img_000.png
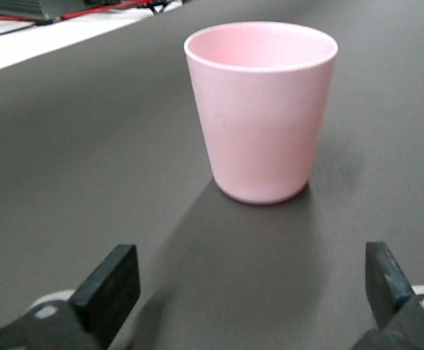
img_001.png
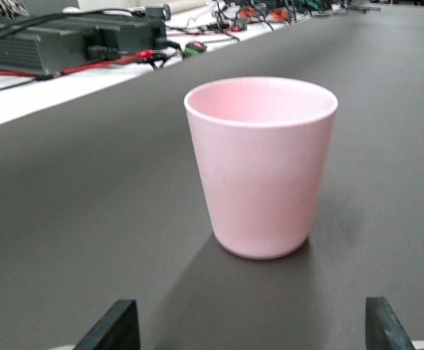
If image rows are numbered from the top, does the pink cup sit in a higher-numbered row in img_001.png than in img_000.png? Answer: yes
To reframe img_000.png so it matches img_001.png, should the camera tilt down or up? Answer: up
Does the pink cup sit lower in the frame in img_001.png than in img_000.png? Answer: yes
